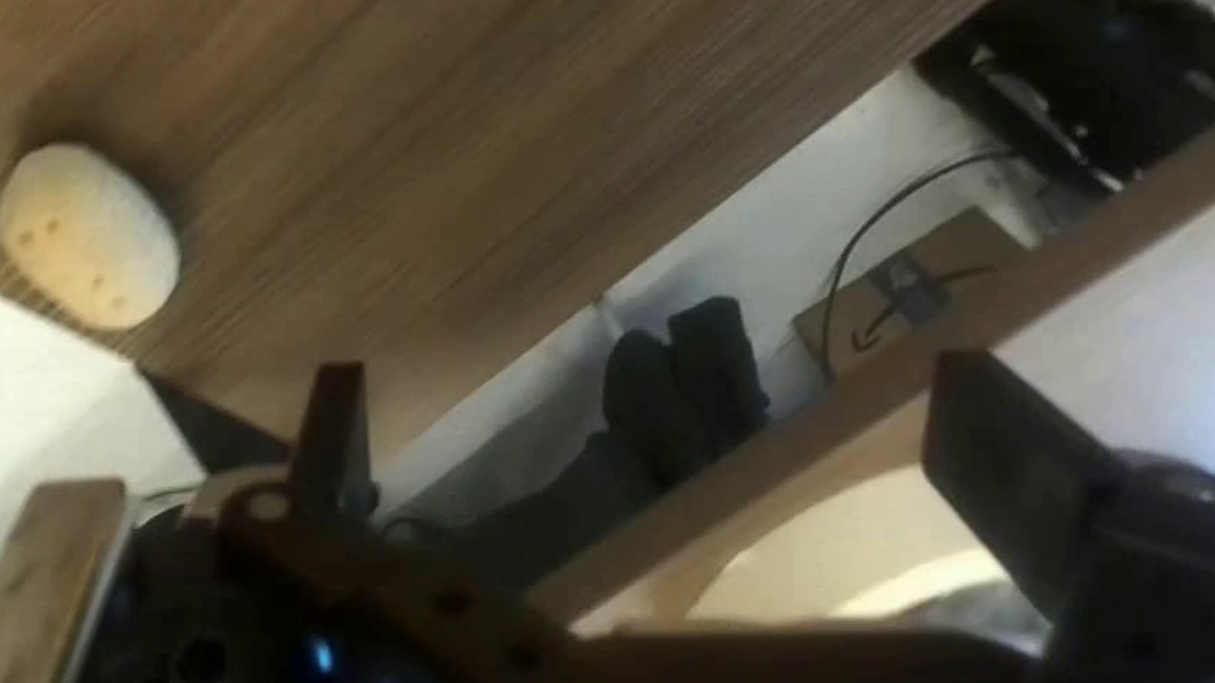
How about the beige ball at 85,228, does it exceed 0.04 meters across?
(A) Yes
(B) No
A
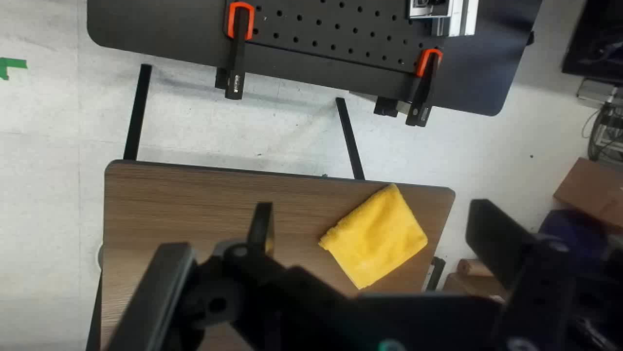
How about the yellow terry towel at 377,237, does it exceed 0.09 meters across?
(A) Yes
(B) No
A
